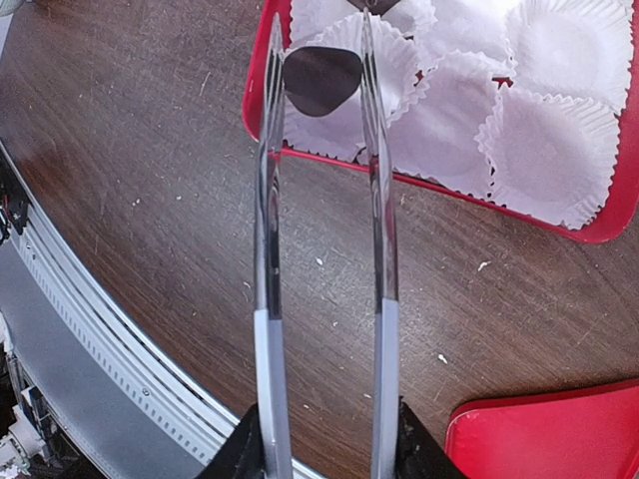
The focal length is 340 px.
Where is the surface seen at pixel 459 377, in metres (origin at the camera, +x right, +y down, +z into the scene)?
(0.092, 0.096, 0.205)

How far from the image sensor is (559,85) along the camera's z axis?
0.134m

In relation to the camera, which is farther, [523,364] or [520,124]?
[523,364]

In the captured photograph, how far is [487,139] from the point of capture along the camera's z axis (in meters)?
0.145

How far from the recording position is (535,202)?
0.466 feet

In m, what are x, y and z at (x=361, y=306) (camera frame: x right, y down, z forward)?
(0.024, 0.045, 0.216)

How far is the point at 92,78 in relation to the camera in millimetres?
253

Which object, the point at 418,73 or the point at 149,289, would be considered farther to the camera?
the point at 149,289

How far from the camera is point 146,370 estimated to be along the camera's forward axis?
31.7cm

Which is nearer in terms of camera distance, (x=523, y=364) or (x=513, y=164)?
(x=513, y=164)

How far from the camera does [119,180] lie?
0.869 feet

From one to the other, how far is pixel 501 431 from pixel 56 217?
1.648ft

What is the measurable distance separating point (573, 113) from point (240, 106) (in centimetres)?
19.8

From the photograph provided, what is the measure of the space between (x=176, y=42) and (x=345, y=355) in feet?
0.877

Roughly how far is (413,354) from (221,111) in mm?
211

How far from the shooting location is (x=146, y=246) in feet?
0.886

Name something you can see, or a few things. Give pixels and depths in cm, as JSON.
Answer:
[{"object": "white paper cup", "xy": [389, 60], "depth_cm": 15.3}, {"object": "red lid", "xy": [558, 439], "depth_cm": 18.7}, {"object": "red box", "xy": [599, 230], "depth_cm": 11.8}]

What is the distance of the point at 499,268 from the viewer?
0.181 meters
